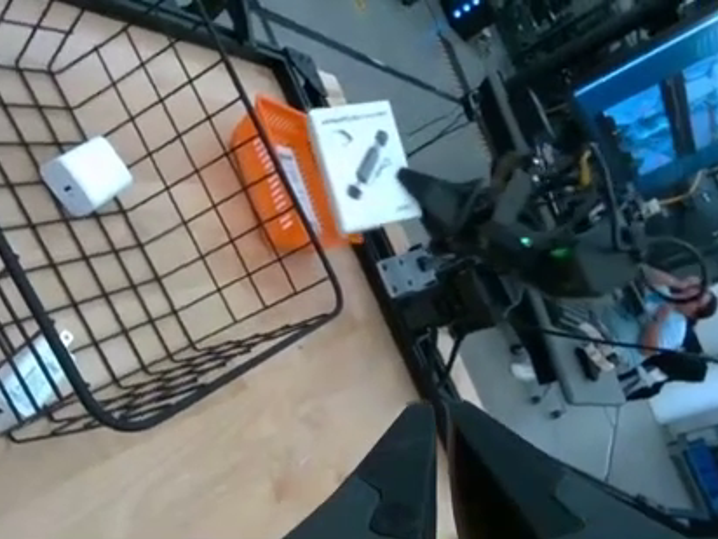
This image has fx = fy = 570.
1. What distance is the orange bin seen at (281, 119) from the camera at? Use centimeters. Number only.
58.4
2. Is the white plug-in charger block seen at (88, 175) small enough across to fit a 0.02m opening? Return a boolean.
False
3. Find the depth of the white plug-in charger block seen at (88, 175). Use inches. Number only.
14.9
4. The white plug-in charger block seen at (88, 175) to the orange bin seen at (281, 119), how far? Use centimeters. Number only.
25.1
